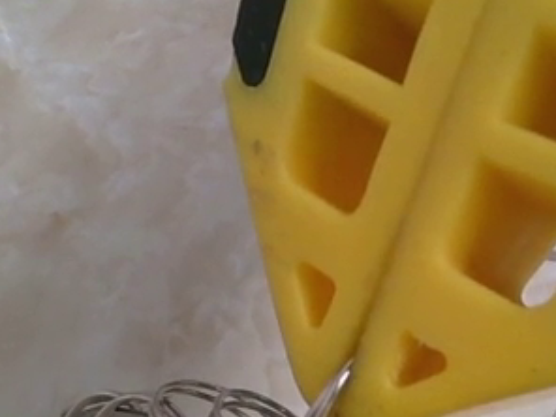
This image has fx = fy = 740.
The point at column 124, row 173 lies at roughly 35.6 cm from the camera.
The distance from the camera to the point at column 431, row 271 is 6.4 cm.
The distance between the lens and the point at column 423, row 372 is 6.8 cm.
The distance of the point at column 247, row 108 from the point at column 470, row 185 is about 2.5 cm.
